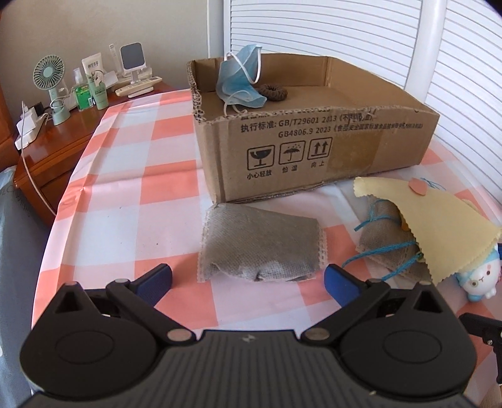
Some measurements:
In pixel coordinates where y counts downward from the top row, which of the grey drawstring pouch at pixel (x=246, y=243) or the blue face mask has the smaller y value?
The blue face mask.

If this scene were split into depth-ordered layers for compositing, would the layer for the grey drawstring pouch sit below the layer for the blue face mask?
No.

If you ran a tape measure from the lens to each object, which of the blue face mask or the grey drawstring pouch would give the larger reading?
The blue face mask.

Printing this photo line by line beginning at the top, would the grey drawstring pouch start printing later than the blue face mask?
Yes.

